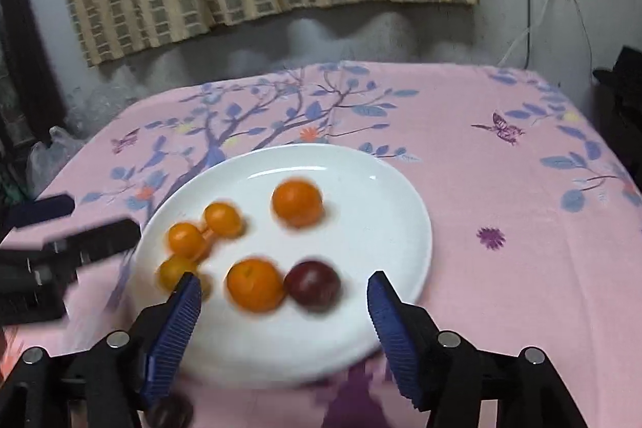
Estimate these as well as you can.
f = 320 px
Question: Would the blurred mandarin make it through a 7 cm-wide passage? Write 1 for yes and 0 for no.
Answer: 1

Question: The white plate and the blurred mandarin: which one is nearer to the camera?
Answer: the blurred mandarin

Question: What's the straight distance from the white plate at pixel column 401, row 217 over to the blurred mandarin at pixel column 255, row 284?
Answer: approx. 13.1 cm

